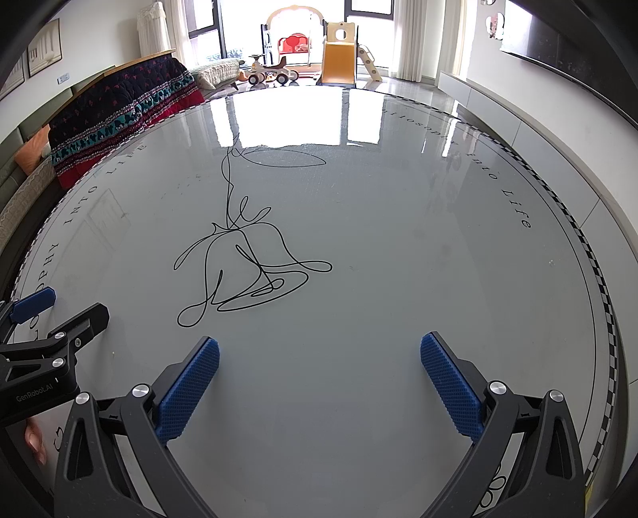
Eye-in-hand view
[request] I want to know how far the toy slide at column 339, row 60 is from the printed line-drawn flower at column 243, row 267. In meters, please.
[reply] It's about 2.631 meters.
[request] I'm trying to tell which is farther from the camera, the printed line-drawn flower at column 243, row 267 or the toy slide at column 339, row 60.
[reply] The toy slide is further.
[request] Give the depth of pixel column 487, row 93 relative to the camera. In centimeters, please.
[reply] Close to 93.3 centimeters.
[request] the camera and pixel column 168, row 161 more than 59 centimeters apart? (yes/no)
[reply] no
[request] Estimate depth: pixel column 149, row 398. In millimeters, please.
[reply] Roughly 55 millimeters.
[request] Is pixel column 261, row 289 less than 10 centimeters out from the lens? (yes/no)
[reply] no
